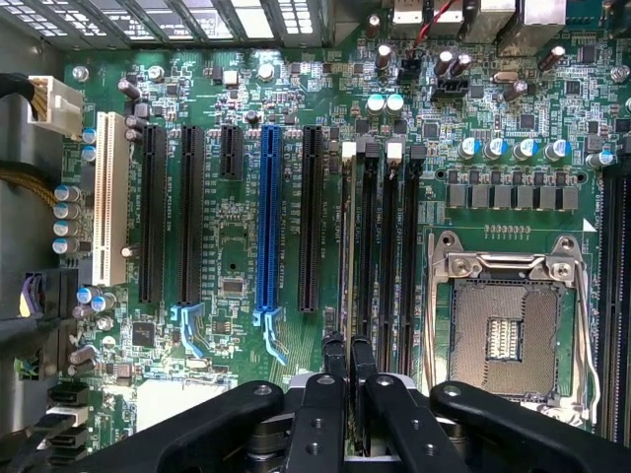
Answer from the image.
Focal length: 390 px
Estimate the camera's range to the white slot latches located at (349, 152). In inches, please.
Estimated at 6.9 inches.
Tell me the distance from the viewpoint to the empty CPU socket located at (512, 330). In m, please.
Maybe 0.185 meters.
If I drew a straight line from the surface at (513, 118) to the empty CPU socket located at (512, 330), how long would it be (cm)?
That's roughly 10.3 centimeters.
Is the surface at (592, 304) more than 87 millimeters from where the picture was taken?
Yes.
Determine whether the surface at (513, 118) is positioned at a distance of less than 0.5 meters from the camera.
Yes.
